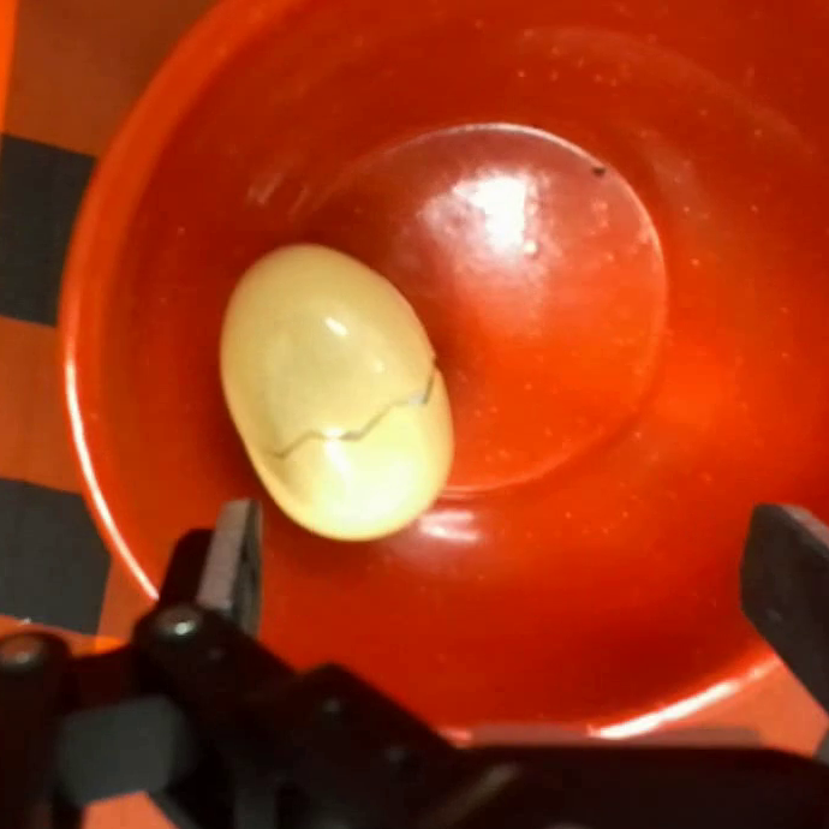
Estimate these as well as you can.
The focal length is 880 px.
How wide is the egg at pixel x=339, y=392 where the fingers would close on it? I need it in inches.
The egg at pixel x=339, y=392: about 1.7 in.

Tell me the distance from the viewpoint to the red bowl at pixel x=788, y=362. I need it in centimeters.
Somewhere near 19.0 cm.

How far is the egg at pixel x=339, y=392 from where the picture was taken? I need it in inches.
Close to 6.7 in.

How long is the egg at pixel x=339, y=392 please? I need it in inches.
2.5 in, roughly.

